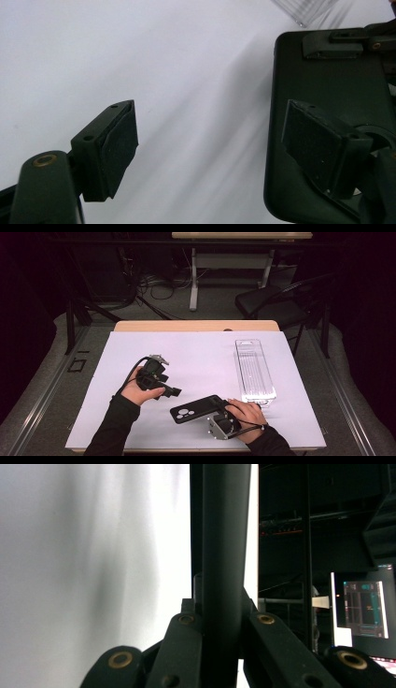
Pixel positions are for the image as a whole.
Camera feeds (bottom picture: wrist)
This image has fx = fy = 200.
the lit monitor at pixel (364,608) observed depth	1371 millimetres
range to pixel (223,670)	69 millimetres
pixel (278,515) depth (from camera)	1839 millimetres
